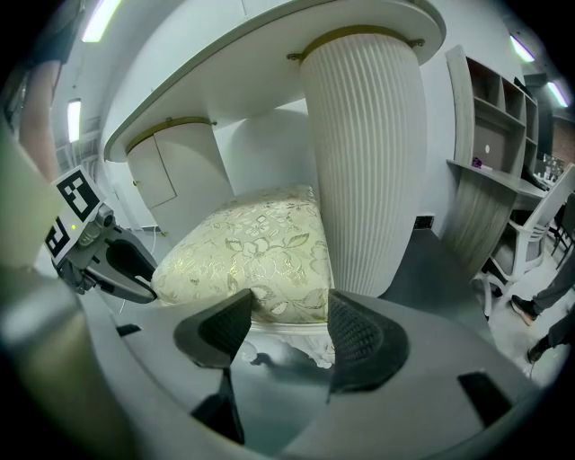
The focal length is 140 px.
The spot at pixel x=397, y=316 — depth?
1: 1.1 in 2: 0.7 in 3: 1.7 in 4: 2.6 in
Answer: 3
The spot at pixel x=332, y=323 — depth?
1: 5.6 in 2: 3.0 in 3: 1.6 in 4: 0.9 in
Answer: 2
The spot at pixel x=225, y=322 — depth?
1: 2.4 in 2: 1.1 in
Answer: 1
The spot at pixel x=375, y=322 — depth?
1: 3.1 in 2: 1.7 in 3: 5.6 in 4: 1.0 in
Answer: 2
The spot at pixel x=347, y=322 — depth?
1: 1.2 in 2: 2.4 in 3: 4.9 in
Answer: 2
